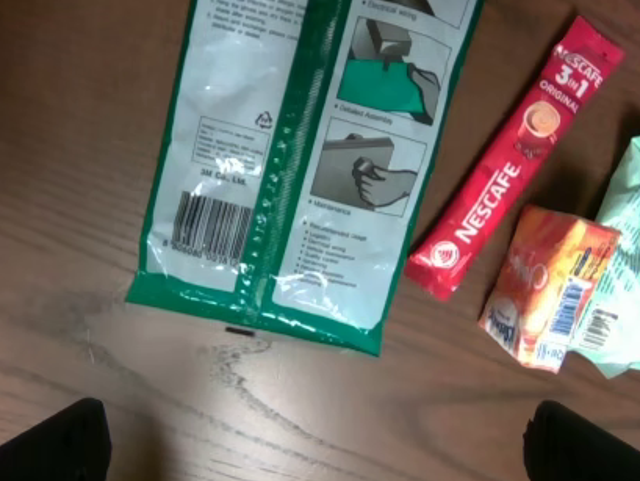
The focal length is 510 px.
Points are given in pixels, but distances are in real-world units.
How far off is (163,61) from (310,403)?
0.663ft

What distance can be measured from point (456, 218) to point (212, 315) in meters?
0.14

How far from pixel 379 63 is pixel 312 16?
38mm

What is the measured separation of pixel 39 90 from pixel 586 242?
0.887 ft

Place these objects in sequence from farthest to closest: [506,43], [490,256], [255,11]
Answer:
[490,256], [506,43], [255,11]

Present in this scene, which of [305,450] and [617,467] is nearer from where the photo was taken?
[617,467]

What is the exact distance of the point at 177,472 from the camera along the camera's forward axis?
0.30 metres

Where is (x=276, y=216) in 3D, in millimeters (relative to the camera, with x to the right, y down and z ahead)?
(-22, -12, 254)

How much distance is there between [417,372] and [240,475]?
12.4 cm

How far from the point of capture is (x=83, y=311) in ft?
0.90

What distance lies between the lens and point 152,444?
29.5cm

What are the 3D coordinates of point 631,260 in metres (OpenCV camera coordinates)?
(0.162, 0.011, 0.265)

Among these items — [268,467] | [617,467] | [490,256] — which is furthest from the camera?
[268,467]

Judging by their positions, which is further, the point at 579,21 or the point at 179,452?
the point at 179,452

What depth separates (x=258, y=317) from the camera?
0.27m

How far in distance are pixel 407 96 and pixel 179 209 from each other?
0.409ft

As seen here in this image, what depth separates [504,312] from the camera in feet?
0.86

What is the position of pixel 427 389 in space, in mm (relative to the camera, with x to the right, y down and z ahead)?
(63, 88, 300)

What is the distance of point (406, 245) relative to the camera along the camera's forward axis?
265mm

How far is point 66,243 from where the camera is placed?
266 mm

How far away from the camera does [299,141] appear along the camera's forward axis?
0.811 feet

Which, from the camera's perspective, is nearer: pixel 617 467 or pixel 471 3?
pixel 617 467

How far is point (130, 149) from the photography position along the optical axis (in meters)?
0.26
